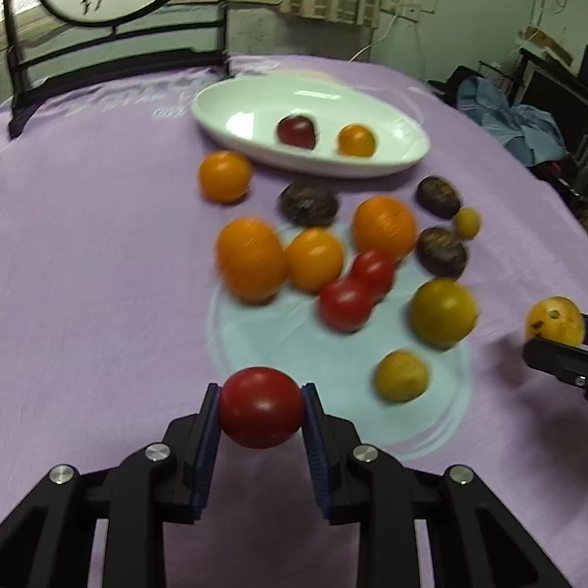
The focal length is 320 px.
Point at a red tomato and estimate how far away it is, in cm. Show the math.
Pixel: (261, 402)
Opposite edges: (219, 407), (304, 407)
Apparent size = 304 - 219 = 85 px
Real size ≈ 2.9 cm
Depth = focal length · real size / apparent size = 320 · 2.9 / 85 = 10.9 cm
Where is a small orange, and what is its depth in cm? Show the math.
Pixel: (316, 252)
Opposite edges: (289, 276), (339, 240)
Apparent size = √((339 - 289)² + (276 - 240)²) = 62 px
Real size ≈ 3.5 cm
Depth = focal length · real size / apparent size = 320 · 3.5 / 62 = 18.1 cm
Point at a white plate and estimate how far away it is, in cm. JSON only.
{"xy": [240, 112], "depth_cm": 32.4}
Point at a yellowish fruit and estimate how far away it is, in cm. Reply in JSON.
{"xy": [401, 375], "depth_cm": 13.8}
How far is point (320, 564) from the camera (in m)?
0.104
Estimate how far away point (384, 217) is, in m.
0.186
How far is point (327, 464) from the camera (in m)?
0.076
